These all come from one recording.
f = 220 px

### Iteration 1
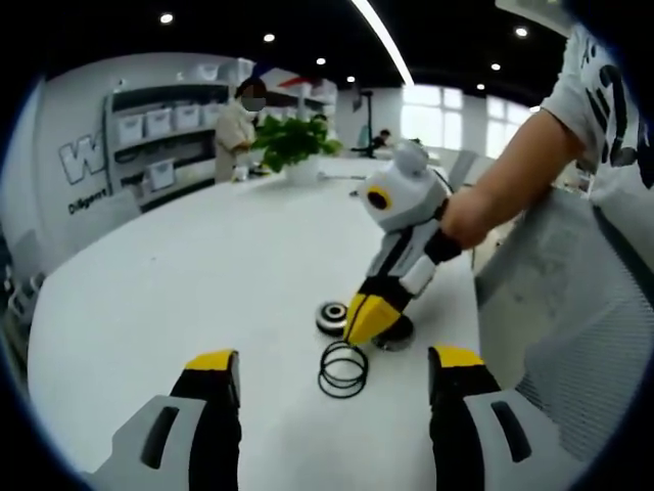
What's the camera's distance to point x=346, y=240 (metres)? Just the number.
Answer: 0.419
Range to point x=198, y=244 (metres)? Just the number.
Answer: 0.422
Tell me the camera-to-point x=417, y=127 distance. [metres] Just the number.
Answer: 3.966

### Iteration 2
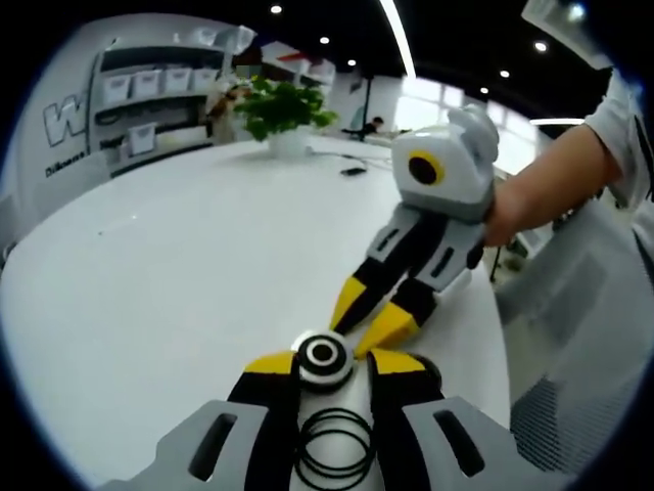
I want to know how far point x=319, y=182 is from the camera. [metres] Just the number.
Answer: 0.495
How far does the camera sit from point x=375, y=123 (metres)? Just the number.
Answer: 3.913
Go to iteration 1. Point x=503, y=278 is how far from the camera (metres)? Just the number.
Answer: 0.246
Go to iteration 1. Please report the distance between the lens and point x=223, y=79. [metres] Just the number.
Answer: 1.770
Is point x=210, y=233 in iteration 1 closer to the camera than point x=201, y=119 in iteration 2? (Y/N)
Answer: Y
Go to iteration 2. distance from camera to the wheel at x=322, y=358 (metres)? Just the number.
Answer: 0.126
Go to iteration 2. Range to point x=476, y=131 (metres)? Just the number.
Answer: 0.105
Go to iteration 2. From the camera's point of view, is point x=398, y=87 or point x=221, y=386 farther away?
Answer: point x=398, y=87
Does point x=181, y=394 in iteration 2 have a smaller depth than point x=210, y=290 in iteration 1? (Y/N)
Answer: Y
